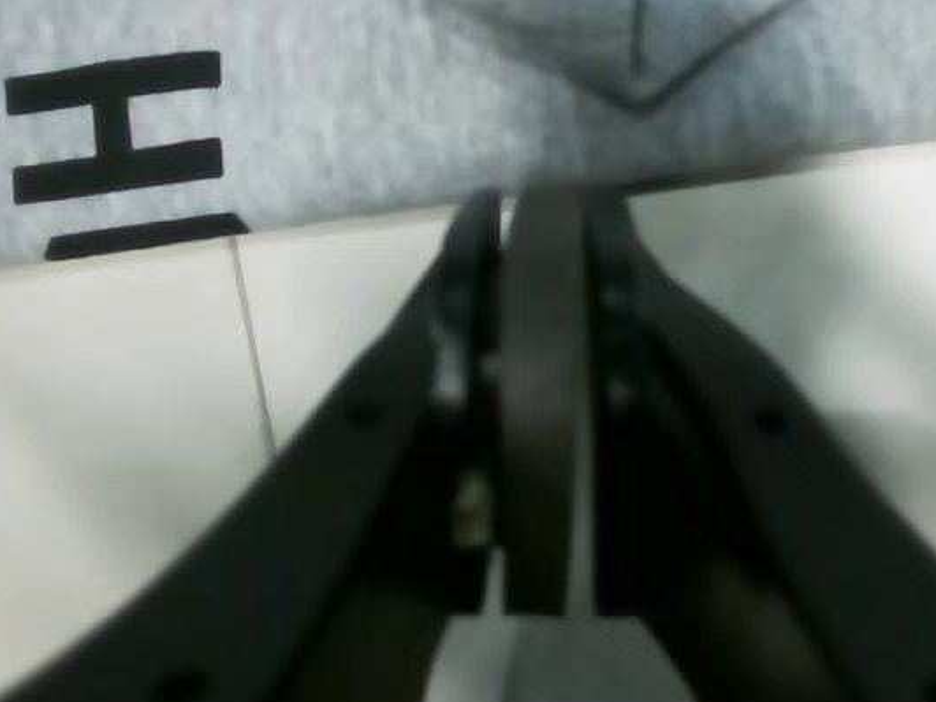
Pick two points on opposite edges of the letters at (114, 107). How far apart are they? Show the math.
Actual size ~ 1.8 cm
Opposite edges: (109, 63), (125, 188)
Size in the image = sqrt((125 - 109)**2 + (188 - 63)**2) = 126 px
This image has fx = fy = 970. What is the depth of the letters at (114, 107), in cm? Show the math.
Depth = focal length * actual size / size in the image = 970 * 1.8 / 126 = 13.9 cm
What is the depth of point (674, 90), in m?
0.126
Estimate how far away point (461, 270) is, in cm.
9.8
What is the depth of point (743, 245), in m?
0.132
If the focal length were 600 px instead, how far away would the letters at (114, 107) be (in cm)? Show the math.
Depth = focal length * actual size / size in the image = 600 * 1.8 / 126 = 8.6 cm
